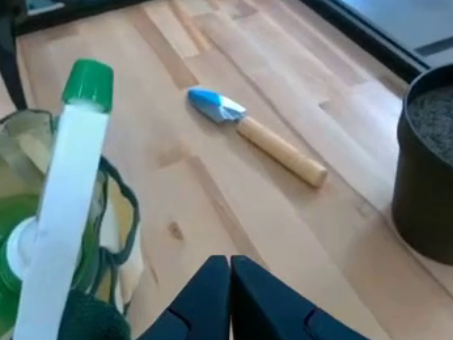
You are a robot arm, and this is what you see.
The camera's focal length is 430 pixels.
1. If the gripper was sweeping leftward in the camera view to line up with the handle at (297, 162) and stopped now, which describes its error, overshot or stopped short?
overshot
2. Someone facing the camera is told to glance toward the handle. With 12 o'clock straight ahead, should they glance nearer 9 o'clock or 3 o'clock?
9 o'clock
